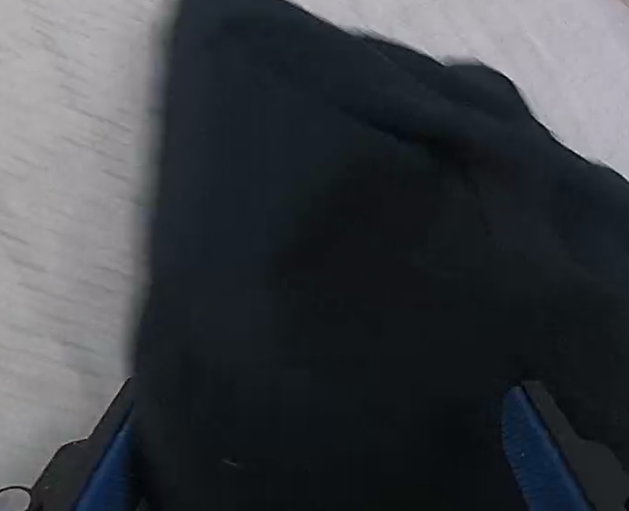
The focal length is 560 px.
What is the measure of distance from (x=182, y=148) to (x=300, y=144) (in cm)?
3.1

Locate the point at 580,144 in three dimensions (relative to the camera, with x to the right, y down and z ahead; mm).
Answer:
(149, -62, 287)

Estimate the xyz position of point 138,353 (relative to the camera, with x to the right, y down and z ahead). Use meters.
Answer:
(-0.036, 0.020, 0.110)

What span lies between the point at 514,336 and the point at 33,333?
0.134 m

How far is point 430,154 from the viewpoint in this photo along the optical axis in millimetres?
168

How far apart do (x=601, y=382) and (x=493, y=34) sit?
0.610 ft

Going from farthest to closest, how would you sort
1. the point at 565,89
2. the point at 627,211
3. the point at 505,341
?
the point at 565,89
the point at 627,211
the point at 505,341

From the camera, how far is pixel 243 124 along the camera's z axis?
14.1cm

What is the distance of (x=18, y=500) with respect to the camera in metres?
0.071

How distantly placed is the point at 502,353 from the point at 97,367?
11.4cm

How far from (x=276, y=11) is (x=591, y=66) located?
11.66 inches

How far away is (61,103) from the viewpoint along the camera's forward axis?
12.1cm

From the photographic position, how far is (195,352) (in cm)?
11.4

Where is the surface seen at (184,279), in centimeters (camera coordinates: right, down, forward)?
(-2.8, 0.5, 12.1)

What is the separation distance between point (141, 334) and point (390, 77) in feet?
0.355

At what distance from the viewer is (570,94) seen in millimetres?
307

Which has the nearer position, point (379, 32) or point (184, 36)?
point (184, 36)

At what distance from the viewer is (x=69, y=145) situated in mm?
119

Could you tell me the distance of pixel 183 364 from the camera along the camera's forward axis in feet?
0.366

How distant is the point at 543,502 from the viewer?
0.287ft

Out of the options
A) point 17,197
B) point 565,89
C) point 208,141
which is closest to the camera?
point 17,197

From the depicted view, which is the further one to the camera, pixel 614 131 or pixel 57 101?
pixel 614 131

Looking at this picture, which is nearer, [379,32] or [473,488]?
[473,488]
